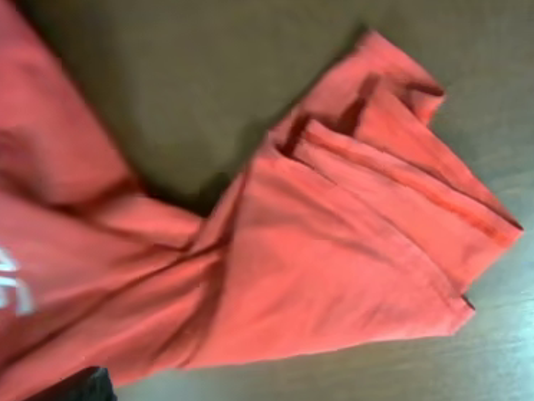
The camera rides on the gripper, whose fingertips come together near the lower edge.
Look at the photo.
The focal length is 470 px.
distance left right from fingers to the bunched cloth at pixel column 338, row 239?
Answer: Right 0.002 metres.
Advance the TCP 0.076 metres along its approach direction: would it remain short of the bunched cloth at pixel column 338, row 239?
Answer: Yes.
